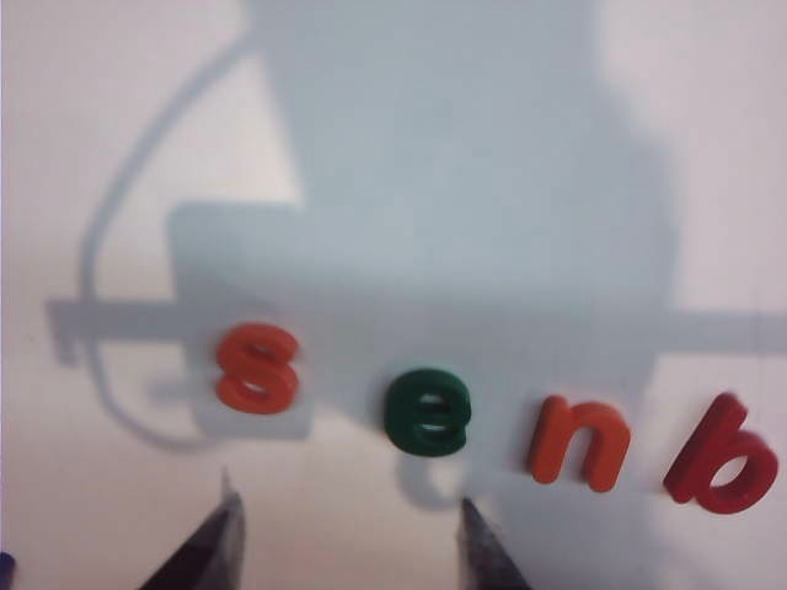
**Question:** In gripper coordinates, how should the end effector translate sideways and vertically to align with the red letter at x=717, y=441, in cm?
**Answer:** Right 8.8 cm and down 2.5 cm

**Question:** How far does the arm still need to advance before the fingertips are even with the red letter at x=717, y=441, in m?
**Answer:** Around 0.041 m

